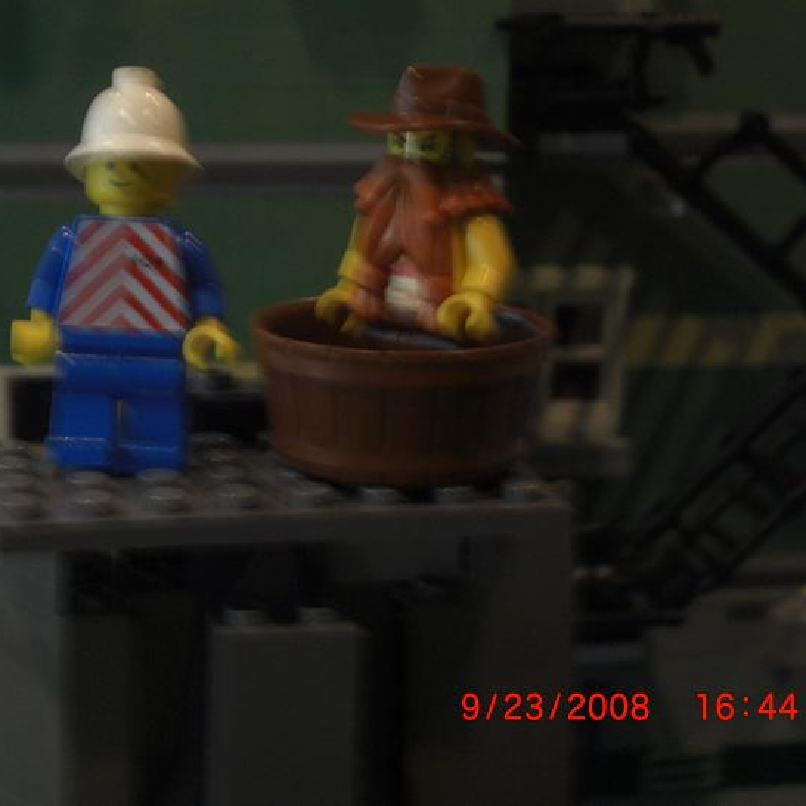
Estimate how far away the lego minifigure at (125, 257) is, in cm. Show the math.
Edge pixels: (96, 97), (178, 470)
True size ≈ 4.3 cm
Apparent size = sqrt((178 - 96)^2 + (470 - 97)^2) = 382 px
Focal length ≈ 2730 px
Depth = focal length * true size / apparent size = 2730 * 4.3 / 382 = 30.7 cm
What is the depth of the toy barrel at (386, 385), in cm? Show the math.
Edge pixels: (255, 351), (547, 366)
True size ≈ 3.4 cm
Apparent size = sqrt((547 - 255)^2 + (366 - 351)^2) = 292 px
Depth = focal length * true size / apparent size = 2730 * 3.4 / 292 = 31.8 cm
